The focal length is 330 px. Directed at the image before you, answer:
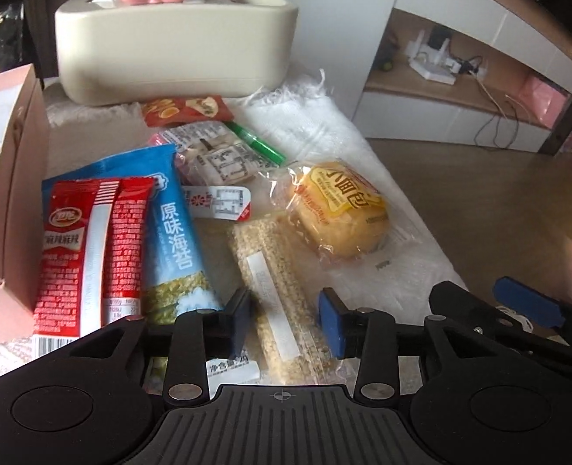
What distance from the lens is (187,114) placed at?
0.776 feet

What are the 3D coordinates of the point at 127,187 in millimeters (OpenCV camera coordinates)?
(-84, -23, 158)

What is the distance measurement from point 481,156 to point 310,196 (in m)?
1.677

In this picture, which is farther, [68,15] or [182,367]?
[68,15]

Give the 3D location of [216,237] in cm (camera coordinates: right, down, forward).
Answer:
(-4.1, 0.3, 19.0)

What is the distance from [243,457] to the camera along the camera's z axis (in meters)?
0.046

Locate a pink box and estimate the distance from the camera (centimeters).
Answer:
(14, 209), 12.2 centimeters

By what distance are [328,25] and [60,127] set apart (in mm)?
847

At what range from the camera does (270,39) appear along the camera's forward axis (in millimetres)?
259

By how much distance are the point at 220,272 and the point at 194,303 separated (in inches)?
1.50

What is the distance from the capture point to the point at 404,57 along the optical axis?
4.185ft

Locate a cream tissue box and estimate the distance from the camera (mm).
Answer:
[175, 44], 231 mm

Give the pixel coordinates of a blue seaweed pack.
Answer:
[177, 235]

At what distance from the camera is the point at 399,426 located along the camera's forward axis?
52 millimetres

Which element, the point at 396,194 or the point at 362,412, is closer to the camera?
the point at 362,412

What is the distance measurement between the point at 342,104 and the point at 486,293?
0.816 meters

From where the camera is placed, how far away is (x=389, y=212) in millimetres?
243

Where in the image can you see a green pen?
(262, 144)

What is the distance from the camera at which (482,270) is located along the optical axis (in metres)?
0.971

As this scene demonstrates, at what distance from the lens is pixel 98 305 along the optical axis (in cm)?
12.4

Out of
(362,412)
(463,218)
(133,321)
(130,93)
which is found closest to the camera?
(362,412)
